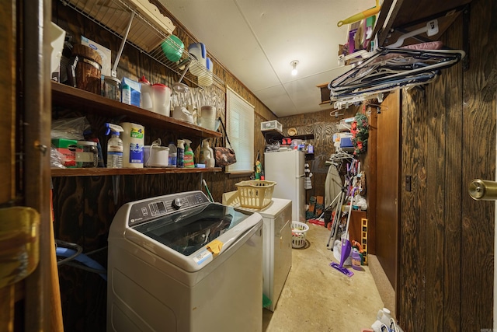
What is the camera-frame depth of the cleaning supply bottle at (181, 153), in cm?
127.4
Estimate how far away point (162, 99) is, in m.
1.054
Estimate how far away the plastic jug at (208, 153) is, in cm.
155.7
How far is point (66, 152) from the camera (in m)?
0.729
